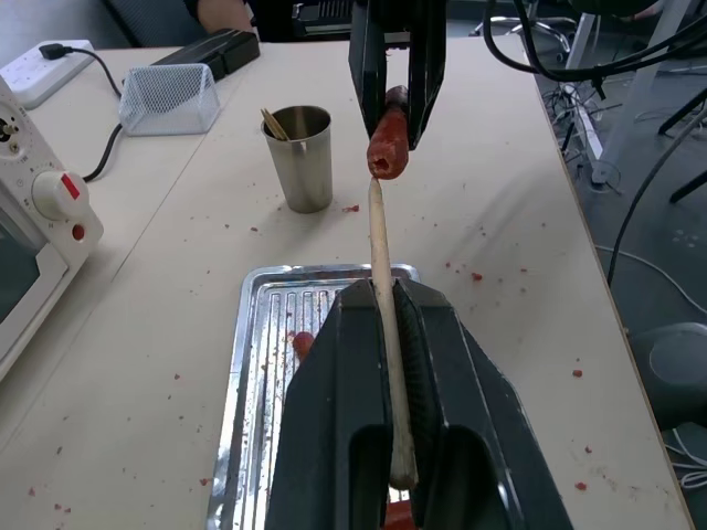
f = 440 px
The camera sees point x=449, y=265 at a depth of 343 millimetres.
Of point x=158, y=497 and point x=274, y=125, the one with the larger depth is point x=274, y=125.
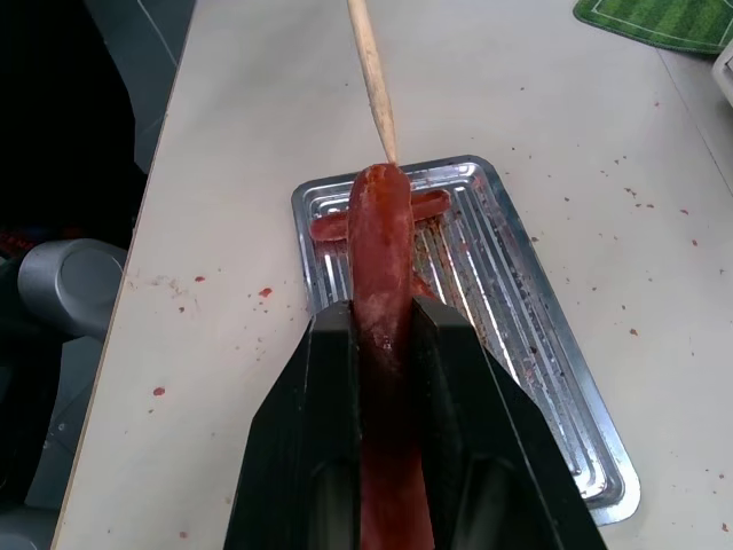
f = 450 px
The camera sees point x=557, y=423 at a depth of 223 millimetres.
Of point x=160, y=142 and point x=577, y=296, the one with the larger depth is point x=160, y=142.
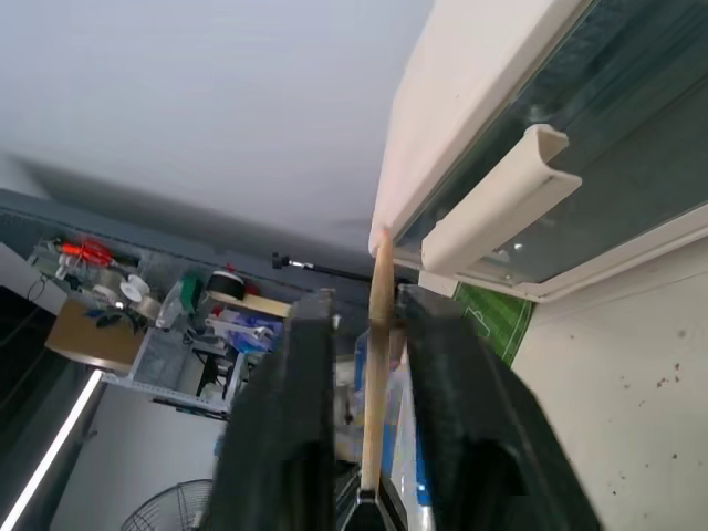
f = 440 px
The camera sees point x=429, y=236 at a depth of 282 millimetres.
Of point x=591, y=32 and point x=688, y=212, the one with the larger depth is point x=688, y=212.
